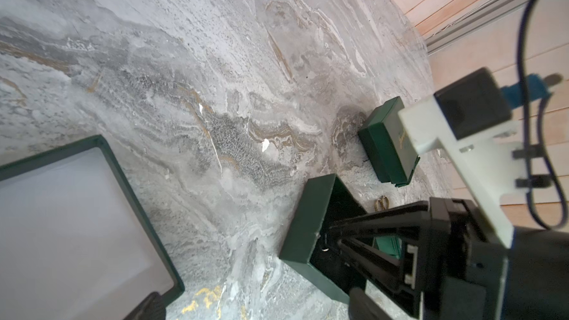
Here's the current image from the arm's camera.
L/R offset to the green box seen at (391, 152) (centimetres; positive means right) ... +17.0
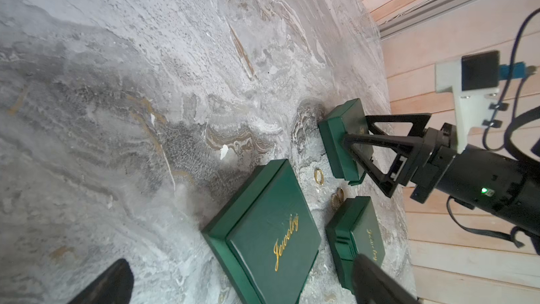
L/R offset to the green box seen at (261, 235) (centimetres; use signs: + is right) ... +1.4
